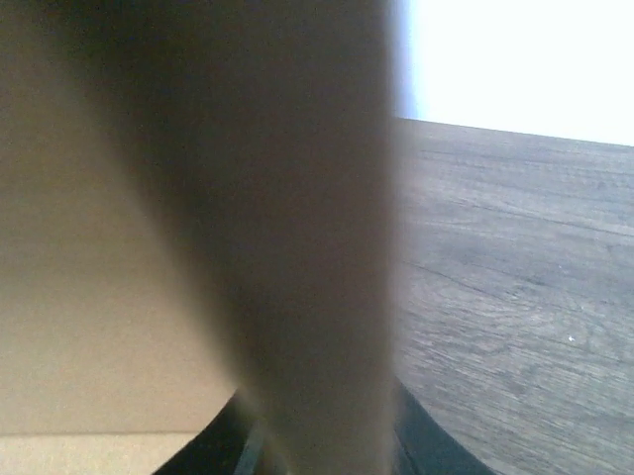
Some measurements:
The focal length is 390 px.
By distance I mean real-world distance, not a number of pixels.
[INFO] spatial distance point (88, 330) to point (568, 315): 23.2cm
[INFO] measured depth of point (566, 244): 26.3cm
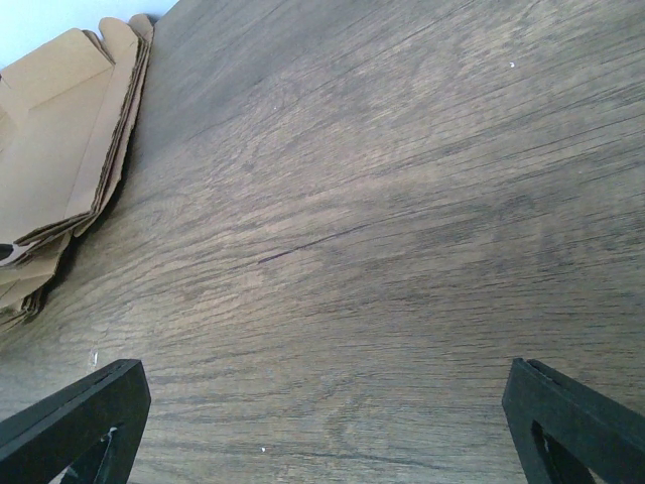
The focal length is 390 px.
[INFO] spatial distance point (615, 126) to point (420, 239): 8.4cm
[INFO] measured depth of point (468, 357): 14.9cm
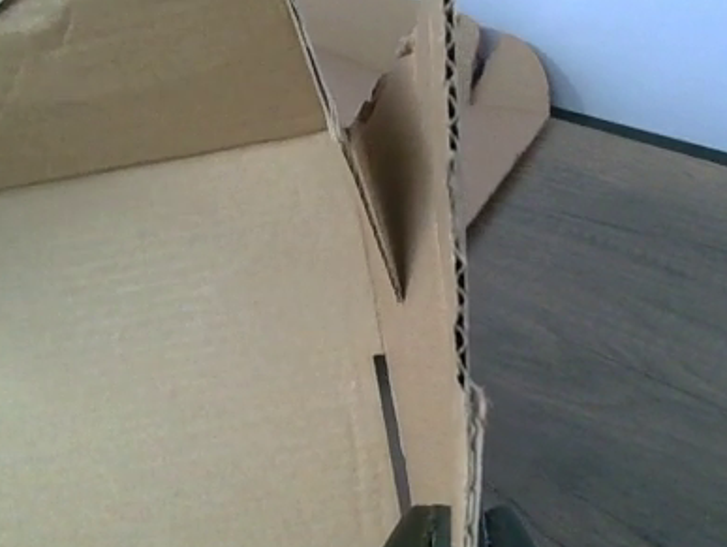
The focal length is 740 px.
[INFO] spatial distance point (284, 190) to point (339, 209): 1.6cm
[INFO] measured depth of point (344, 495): 18.5cm
